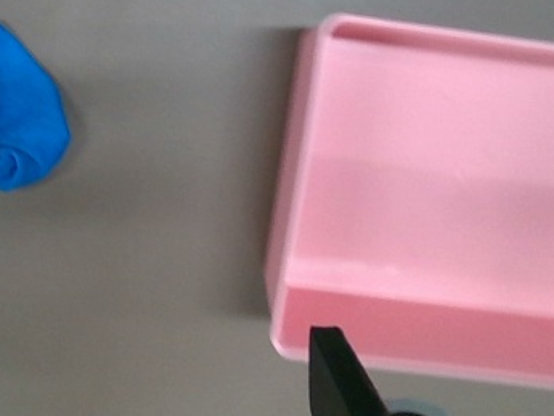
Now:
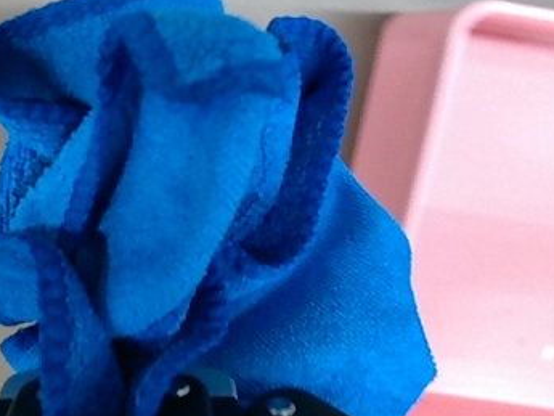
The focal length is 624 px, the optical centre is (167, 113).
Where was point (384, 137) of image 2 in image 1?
[299, 104]
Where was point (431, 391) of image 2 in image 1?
[353, 293]
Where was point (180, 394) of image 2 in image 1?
on the gripper
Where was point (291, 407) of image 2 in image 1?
on the gripper
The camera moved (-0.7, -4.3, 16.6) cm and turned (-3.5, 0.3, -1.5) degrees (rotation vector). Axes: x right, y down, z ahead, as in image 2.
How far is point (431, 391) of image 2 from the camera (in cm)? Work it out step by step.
Same point in image 1: (353, 293)
Lens distortion: small
Corrected for the turn = (353, 293) rotated by (3.5, -0.3, 1.5) degrees = (342, 257)
Parallax in y = 257 - 391 = -134 px
Pixels from centre = 257 - 113 = 144 px
Depth = (focal length × move down - pixels from centre × move ahead) / parallax = (624 × (-4.3) - 144 × 16.6) / (-134) = (-2683.2 - 2390.4) / (-134) = -5073.6 / (-134) = 37.9 cm
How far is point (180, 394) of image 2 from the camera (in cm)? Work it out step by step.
Same point in image 1: it moves with the camera, so can't triangulate
Estimated depth ≈ 11.5 cm
